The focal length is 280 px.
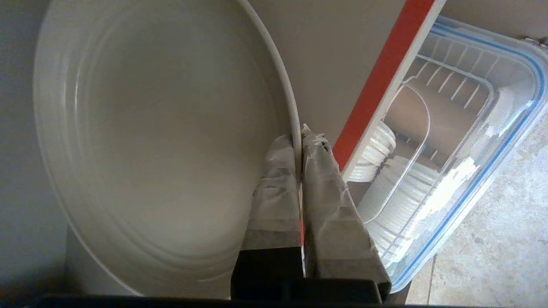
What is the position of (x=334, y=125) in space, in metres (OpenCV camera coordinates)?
(0.026, -0.014, 0.123)

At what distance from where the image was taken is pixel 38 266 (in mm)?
333

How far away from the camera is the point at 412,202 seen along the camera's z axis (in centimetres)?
30.1

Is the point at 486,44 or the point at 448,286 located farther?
the point at 448,286

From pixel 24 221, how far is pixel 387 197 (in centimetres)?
40.9

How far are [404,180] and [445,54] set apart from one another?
134mm

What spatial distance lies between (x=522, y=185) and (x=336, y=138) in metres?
0.534

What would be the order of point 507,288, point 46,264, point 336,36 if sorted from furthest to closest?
1. point 507,288
2. point 46,264
3. point 336,36

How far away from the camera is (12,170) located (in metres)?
0.268

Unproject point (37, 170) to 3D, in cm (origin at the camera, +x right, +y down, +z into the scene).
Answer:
(-24.9, 1.6, 28.5)

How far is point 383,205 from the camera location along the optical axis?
32.2cm

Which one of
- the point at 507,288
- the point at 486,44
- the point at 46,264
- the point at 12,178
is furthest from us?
the point at 507,288

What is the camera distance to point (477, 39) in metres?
0.237

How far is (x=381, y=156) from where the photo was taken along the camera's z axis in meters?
0.327

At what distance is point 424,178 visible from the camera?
289 millimetres

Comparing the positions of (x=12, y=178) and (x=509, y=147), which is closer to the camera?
(x=509, y=147)

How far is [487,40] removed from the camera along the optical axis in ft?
0.762

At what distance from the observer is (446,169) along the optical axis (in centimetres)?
26.7

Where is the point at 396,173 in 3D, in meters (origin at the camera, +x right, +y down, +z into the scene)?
(0.139, 0.020, 0.315)

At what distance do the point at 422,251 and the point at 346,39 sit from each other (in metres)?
0.267

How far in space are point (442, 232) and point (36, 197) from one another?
1.422 feet

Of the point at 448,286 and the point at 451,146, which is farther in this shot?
the point at 448,286

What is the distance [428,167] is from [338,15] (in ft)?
0.727
